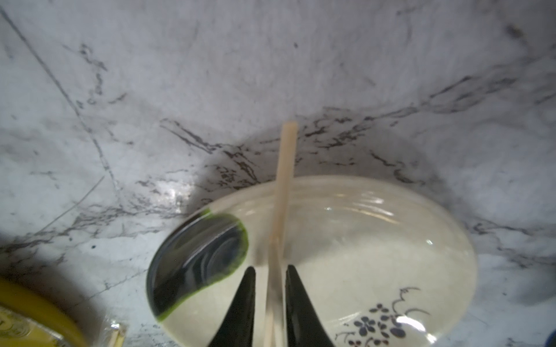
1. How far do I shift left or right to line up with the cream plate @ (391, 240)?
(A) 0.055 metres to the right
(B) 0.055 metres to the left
A
